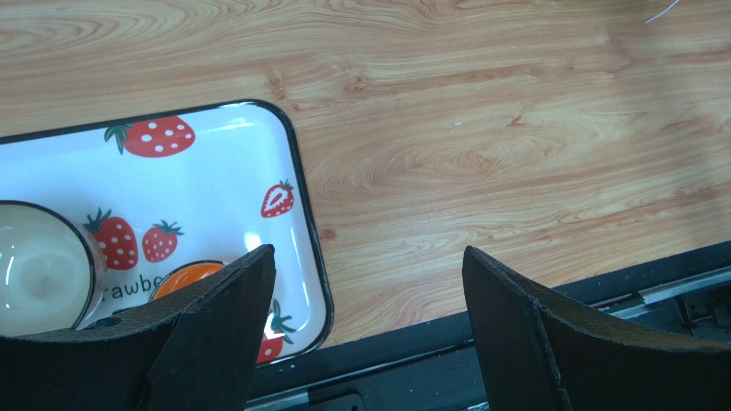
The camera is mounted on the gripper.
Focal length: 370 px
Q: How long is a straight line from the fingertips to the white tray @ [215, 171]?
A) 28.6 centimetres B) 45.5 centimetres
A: A) 28.6 centimetres
